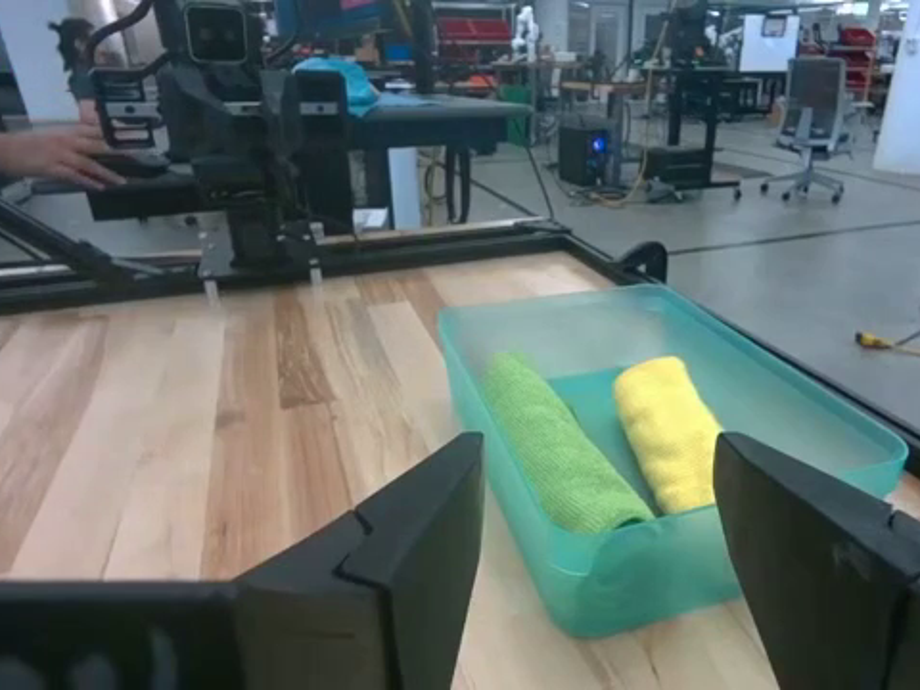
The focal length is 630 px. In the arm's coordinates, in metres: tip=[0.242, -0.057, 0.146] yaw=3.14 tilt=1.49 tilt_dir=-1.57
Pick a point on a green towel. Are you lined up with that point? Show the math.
Green towel: pixel (591, 501)
Spot straight below the gripper: below the picture
Offset right in the picture ≈ 0.019 m
Offset up in the picture ≈ 0.136 m
Picture right, in the arm's axes = (cos(yaw), sin(yaw)) = (cos(3.14), sin(3.14)) = (-1.000, 0.002)
Picture up, in the arm's axes = (-sin(yaw), cos(yaw)) = (-0.002, -1.000)
Move = offset right * picture right + offset up * picture up = 0.019 * (-1.000, 0.002) + 0.136 * (-0.002, -1.000) = (-0.019, -0.136) m
Goal = tip + move = (0.242, -0.057) + (-0.019, -0.136) = (0.223, -0.193) m
Distance to move = sqrt((-0.019)^2 + (-0.136)^2) = 0.137 m
Lined up (within 0.02 m)? 0.137 >= 0.02, so no
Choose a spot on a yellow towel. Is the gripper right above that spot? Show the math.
Yellow towel: pixel (673, 430)
Spot straight below the gripper: below the picture
Offset right in the picture ≈ 0.075 m
Offset up in the picture ≈ 0.221 m
Picture right, in the arm's axes = (cos(yaw), sin(yaw)) = (cos(3.14), sin(3.14)) = (-1.000, 0.002)
Picture up, in the arm's axes = (-sin(yaw), cos(yaw)) = (-0.002, -1.000)
Move = offset right * picture right + offset up * picture up = 0.075 * (-1.000, 0.002) + 0.221 * (-0.002, -1.000) = (-0.075, -0.221) m
Goal = tip + move = (0.242, -0.057) + (-0.075, -0.221) = (0.167, -0.278) m
Distance to move = sqrt((-0.075)^2 + (-0.221)^2) = 0.233 m
Lined up (within 0.02 m)? 0.233 >= 0.02, so no
